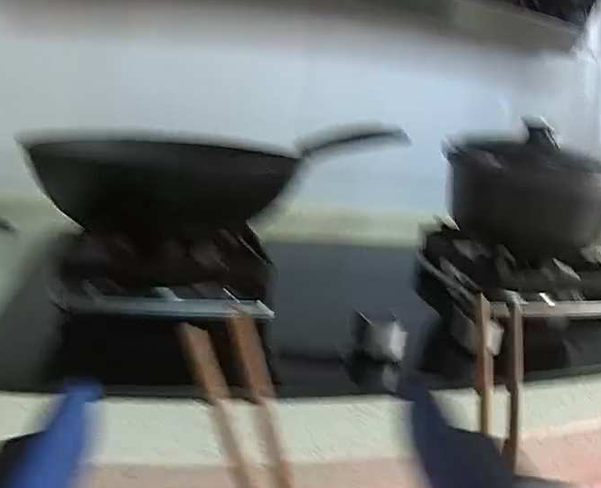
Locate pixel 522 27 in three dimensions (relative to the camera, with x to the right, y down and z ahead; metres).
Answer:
(0.428, -0.406, 0.944)

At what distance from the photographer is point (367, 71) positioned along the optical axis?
905 millimetres

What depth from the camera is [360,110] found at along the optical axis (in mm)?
920

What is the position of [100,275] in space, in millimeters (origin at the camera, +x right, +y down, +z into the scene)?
(-191, 30, 512)

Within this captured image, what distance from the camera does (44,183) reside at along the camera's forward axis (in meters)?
0.503

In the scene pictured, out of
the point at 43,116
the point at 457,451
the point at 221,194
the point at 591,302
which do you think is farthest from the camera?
the point at 43,116

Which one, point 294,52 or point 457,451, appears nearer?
point 457,451

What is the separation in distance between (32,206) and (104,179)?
0.428 m

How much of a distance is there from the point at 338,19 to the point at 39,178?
0.575 metres

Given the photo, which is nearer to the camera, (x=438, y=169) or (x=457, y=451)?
(x=457, y=451)

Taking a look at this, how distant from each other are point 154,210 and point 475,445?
17.74 inches

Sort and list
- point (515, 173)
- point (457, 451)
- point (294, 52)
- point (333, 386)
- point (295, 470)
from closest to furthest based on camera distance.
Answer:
point (457, 451) < point (295, 470) < point (333, 386) < point (515, 173) < point (294, 52)

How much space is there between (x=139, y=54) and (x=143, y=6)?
0.078m

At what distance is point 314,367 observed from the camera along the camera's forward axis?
0.461 m

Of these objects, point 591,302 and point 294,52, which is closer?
point 591,302

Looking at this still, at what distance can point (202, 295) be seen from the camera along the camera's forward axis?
546 mm

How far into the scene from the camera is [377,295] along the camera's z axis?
0.655 metres

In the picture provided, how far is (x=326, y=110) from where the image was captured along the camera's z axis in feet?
2.977

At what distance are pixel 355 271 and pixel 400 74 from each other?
15.28 inches

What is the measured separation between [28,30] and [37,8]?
38 mm

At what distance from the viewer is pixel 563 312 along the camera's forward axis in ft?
2.103

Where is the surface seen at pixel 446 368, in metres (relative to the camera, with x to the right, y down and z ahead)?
(0.132, 0.110, 0.481)

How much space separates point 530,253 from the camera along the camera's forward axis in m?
0.639
